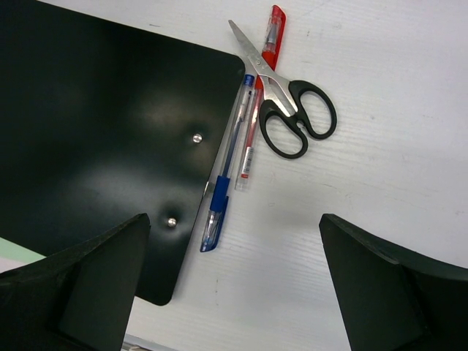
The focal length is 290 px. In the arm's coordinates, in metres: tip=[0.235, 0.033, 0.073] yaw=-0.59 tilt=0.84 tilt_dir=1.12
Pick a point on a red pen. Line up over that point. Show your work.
Red pen: pixel (276, 22)
Going straight down, the gripper lands at: (251, 204)
Gap right in the image ≈ 0.022 m
Gap up in the image ≈ 0.143 m
Image right, in the arm's axes = (cos(yaw), sin(yaw)) = (cos(-0.59), sin(-0.59)) = (0.831, -0.556)
Image up, in the arm's axes = (-sin(yaw), cos(yaw)) = (0.556, 0.831)
Move = gap right × image right + gap up × image up = 0.022 × (0.831, -0.556) + 0.143 × (0.556, 0.831) = (0.098, 0.107) m
New position = tip + move = (0.235, 0.033) + (0.098, 0.107) = (0.333, 0.140) m
Length of the move = √(0.098² + 0.107²) = 0.145 m
Lined up already (within 0.02 m)? 0.145 ≥ 0.02, so no
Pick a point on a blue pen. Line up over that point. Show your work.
Blue pen: pixel (218, 205)
Going straight down, the gripper lands at: (251, 204)
Gap right in the image ≈ -0.025 m
Gap up in the image ≈ 0.000 m
Image right, in the arm's axes = (cos(yaw), sin(yaw)) = (cos(-0.59), sin(-0.59)) = (0.831, -0.556)
Image up, in the arm's axes = (-sin(yaw), cos(yaw)) = (0.556, 0.831)
Move = gap right × image right + gap up × image up = -0.025 × (0.831, -0.556) + 0.000 × (0.556, 0.831) = (-0.021, 0.014) m
New position = tip + move = (0.235, 0.033) + (-0.021, 0.014) = (0.214, 0.047) m
Length of the move = √((-0.021)² + 0.014²) = 0.025 m
Lined up already (within 0.02 m)? 0.025 ≥ 0.02, so no
